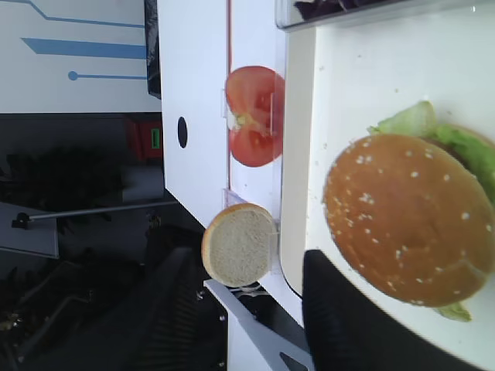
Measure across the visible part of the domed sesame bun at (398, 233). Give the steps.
Real span ≈ 7.8 cm
Opposite edges: (362, 275), (460, 164)
Span in the image = √((460 − 362)² + (275 − 164)²) = 148 px
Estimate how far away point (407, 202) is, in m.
0.173
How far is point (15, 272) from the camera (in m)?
3.387
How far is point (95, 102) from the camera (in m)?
1.467
